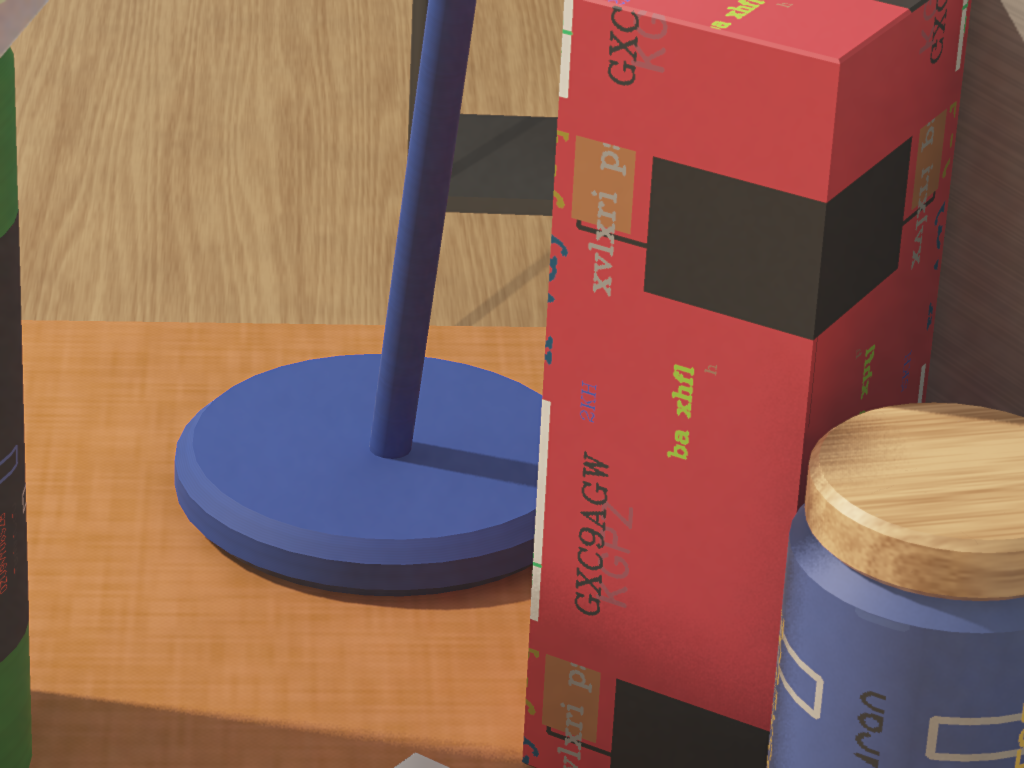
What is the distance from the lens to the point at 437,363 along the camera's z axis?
99.9 cm

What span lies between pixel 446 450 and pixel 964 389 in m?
0.186

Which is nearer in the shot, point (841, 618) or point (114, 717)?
point (841, 618)

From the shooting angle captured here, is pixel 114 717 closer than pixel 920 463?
No

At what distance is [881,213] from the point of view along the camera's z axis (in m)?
0.767

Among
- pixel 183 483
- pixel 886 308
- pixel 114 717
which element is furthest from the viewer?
pixel 183 483

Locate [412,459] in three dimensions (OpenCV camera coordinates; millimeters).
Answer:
(-28, 21, 946)

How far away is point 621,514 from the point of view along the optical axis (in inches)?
31.39

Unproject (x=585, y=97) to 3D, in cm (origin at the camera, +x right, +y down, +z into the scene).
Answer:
(1.7, -6.5, 75.7)

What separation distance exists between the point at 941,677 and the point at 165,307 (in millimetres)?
2304

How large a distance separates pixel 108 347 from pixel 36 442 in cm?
6.5

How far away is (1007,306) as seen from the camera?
2.613 ft

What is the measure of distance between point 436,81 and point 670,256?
0.117m

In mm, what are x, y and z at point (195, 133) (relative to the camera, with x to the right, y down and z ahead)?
(-315, -249, 3326)

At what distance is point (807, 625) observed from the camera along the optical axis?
0.730 m

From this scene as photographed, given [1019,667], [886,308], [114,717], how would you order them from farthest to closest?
1. [114,717]
2. [886,308]
3. [1019,667]

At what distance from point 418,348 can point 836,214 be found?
20.3cm

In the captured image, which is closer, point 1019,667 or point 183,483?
point 1019,667

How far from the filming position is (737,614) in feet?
2.595

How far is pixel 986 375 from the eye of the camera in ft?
2.655

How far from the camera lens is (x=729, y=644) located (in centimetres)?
79.6

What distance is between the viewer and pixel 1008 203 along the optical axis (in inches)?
31.03

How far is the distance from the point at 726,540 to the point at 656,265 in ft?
0.226
